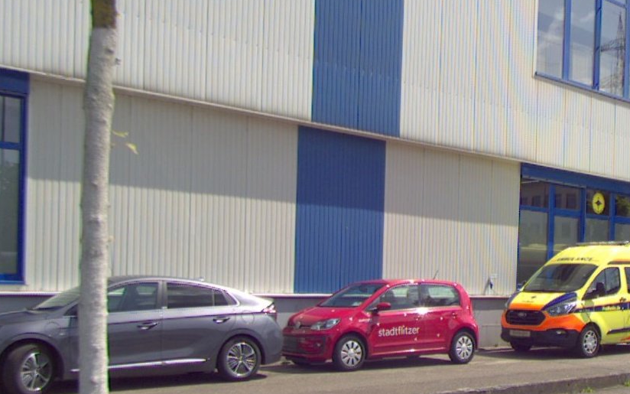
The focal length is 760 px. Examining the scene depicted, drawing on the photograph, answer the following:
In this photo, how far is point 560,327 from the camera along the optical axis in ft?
46.6

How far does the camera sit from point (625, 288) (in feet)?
49.9

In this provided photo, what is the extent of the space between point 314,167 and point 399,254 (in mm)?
2507

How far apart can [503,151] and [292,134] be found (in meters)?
5.04

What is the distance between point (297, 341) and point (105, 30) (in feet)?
32.4

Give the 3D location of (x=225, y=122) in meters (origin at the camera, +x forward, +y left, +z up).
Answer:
(13.28, 1.45, 1.18)

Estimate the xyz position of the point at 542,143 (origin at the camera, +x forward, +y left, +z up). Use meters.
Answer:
(17.05, -5.21, 1.21)

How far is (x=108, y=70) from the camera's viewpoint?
2718 millimetres

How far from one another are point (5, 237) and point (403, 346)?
6115mm

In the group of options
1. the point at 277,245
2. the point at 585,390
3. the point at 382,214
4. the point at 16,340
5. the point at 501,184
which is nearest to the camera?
the point at 585,390

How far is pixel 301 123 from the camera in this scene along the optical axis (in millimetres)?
14068

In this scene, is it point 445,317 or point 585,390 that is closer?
point 585,390

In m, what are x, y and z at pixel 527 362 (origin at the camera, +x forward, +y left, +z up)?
(13.22, -3.84, -2.86)

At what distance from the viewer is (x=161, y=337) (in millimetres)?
10164

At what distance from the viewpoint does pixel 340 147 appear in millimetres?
14531

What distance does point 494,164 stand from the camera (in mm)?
16708

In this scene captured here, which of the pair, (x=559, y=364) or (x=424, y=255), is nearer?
(x=559, y=364)

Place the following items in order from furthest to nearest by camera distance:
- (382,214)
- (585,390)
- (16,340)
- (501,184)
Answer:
(501,184)
(382,214)
(16,340)
(585,390)

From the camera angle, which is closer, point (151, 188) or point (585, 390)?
point (585, 390)

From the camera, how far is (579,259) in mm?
15496

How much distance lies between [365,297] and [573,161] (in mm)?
7961

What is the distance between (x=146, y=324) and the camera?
10.1 meters

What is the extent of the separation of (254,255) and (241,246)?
0.97ft
